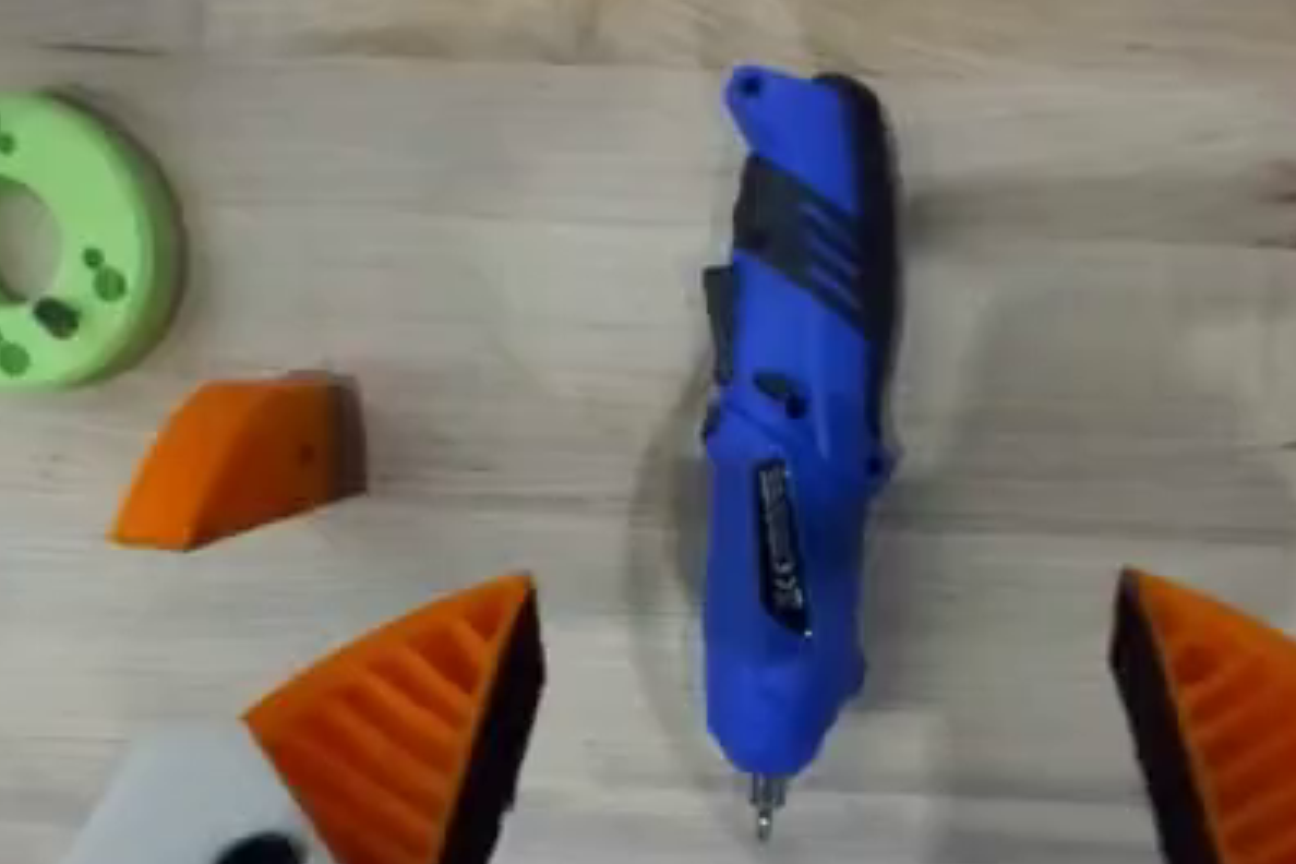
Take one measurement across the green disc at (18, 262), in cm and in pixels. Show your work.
Physical span ≈ 8.5 cm
Edges: (18, 93), (18, 387)
Span in the image = 387 − 93 = 294 px
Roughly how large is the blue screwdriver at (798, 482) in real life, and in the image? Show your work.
Physical span ≈ 19.9 cm
Edges: (793, 777), (807, 77)
Span in the image = √((807 − 793)² + (777 − 77)²) = 700 px
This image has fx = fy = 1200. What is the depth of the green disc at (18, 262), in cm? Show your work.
Distance = focal length × physical span / span in the image = 1200 × 8.5 / 294 = 34.7 cm
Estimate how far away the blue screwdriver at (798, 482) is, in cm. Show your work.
Distance = focal length × physical span / span in the image = 1200 × 19.9 / 700 = 34.1 cm
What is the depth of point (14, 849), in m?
0.407
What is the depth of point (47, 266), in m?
0.370
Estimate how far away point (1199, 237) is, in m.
0.362
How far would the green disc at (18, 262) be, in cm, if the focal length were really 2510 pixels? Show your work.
Distance = focal length × physical span / span in the image = 2510 × 8.5 / 294 = 72.6 cm
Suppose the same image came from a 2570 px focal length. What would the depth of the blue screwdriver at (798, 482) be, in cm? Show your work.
Distance = focal length × physical span / span in the image = 2570 × 19.9 / 700 = 73.1 cm
